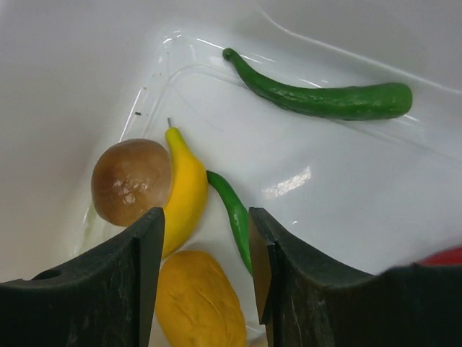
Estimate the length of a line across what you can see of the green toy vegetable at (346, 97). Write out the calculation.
Real size ≈ 14.0 cm
Edge pixels: (239, 75), (409, 110)
Apparent size = √((409 − 239)² + (110 − 75)²) = 174 px
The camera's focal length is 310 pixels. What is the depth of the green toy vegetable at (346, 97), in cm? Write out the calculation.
Depth = focal length × real size ÷ apparent size = 310 × 14.0 ÷ 174 = 24.9 cm
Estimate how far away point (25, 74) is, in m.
0.177
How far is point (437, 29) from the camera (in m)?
0.188
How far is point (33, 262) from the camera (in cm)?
24.2
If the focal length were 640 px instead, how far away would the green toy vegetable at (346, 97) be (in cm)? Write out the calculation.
Depth = focal length × real size ÷ apparent size = 640 × 14.0 ÷ 174 = 51.5 cm
